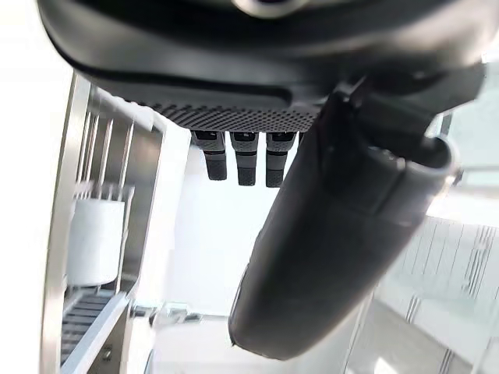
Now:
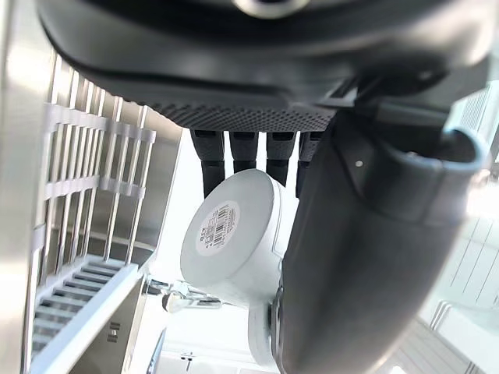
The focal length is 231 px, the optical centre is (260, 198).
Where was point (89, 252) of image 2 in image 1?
[83, 287]
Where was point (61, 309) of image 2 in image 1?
[69, 334]
